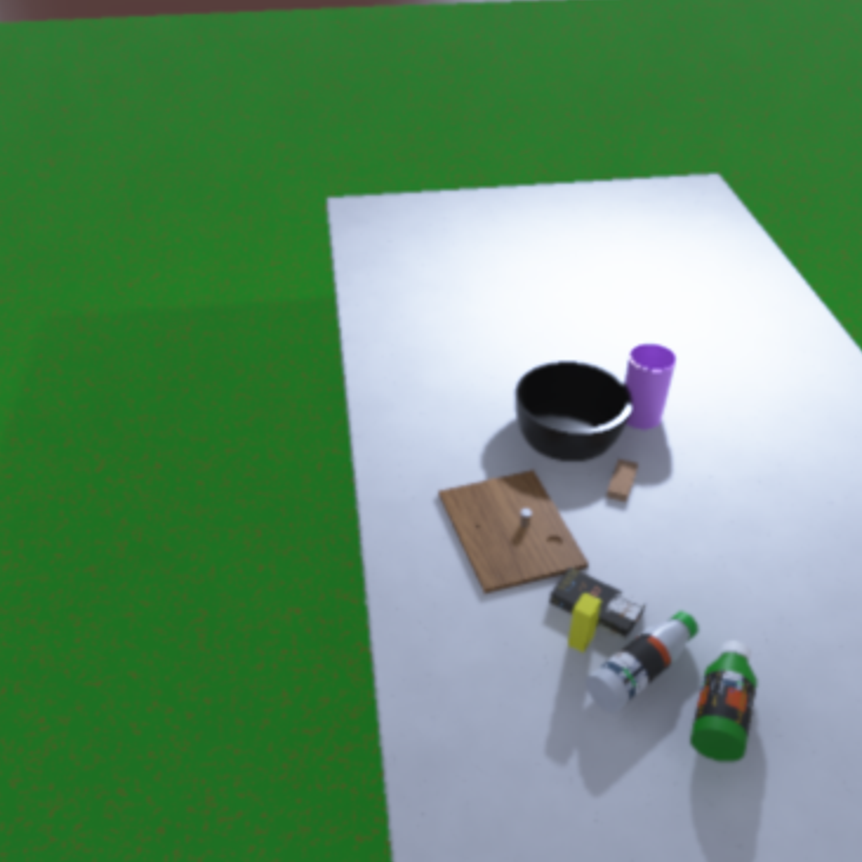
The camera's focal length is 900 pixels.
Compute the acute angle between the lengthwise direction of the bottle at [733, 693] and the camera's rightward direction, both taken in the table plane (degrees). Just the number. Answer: 68
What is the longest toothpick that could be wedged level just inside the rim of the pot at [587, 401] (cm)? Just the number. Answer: 14
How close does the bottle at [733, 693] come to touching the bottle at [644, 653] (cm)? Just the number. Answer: 3
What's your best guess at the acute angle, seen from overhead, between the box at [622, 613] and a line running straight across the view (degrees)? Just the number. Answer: 34
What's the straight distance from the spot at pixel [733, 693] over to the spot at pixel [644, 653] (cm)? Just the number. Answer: 9
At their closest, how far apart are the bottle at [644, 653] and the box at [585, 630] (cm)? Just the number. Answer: 3
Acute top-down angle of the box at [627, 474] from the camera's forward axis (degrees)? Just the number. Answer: 21
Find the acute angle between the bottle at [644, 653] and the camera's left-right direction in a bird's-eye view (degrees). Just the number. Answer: 41
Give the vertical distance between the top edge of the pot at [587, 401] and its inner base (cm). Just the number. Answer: 6
